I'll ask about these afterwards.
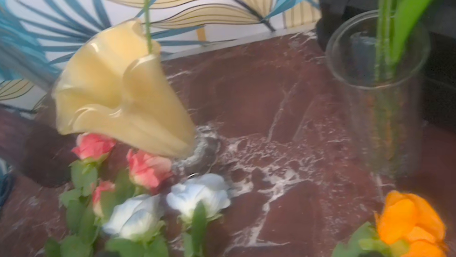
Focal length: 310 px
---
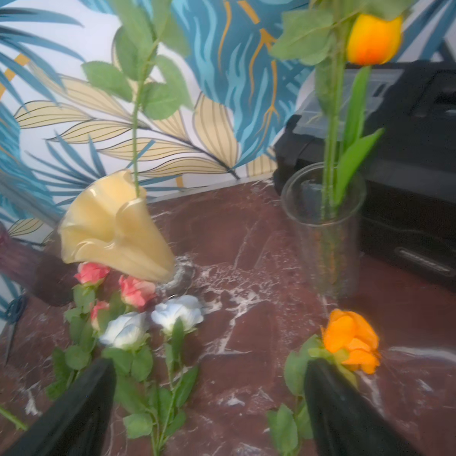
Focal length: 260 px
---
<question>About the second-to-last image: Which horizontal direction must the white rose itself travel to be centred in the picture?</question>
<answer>right</answer>
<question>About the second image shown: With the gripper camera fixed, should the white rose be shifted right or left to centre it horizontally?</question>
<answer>right</answer>
